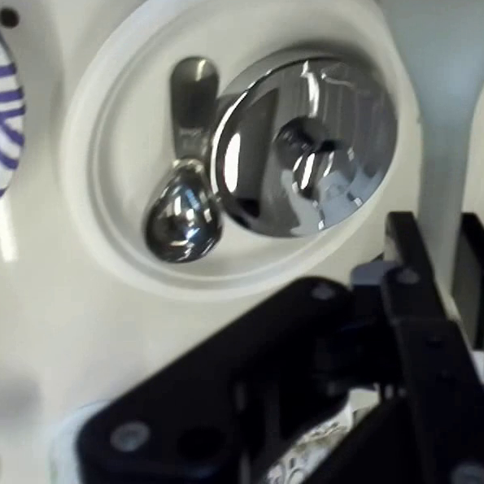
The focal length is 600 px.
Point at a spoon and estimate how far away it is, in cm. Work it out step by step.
Pixel: (182, 224)
Edges: (182, 60), (182, 262)
Apparent span = 262 - 60 = 202 px
Physical span ~ 11.5 cm
Depth = focal length * physical span / apparent span = 600 * 11.5 / 202 = 34.2 cm
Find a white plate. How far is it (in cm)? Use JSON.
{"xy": [258, 6], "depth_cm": 31.4}
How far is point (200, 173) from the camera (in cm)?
33.9
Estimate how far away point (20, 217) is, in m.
0.310
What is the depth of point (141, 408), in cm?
8.8
